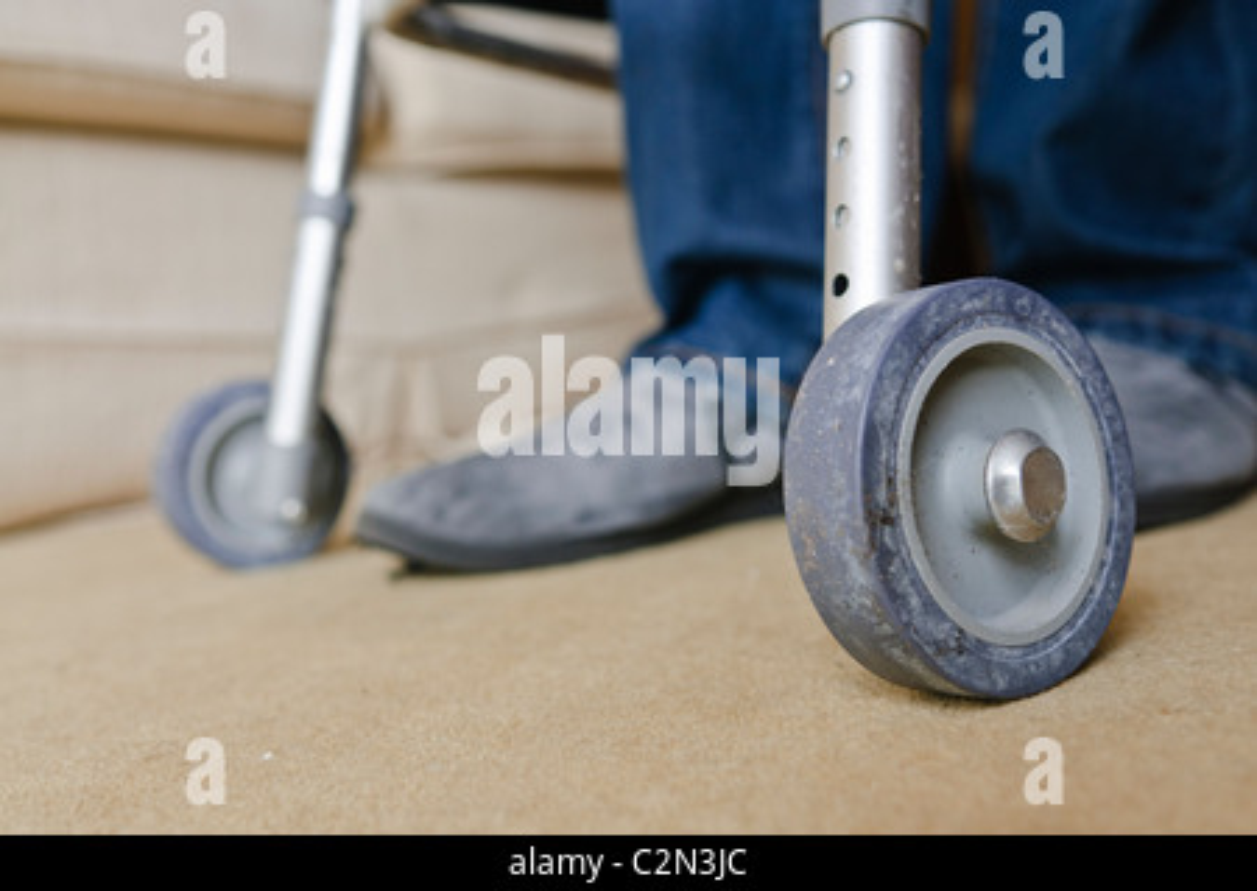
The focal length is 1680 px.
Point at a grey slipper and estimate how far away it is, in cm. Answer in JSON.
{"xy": [560, 504], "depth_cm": 74.7}
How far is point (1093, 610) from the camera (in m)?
0.51
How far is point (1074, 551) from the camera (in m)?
0.51
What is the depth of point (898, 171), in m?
0.53
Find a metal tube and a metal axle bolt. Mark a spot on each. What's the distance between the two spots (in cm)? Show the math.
Metal tube: at (872, 166), depth ≈ 52.7 cm
Metal axle bolt: at (1023, 487), depth ≈ 48.1 cm
Offset in the image plane ≈ 10.6 cm
Depth offset = 52.7 - 48.1 = 4.6 cm
Straight-line distance = √(offset in the image plane² + depth offset²) = √(10.6² + 4.6²) = 11.6 cm
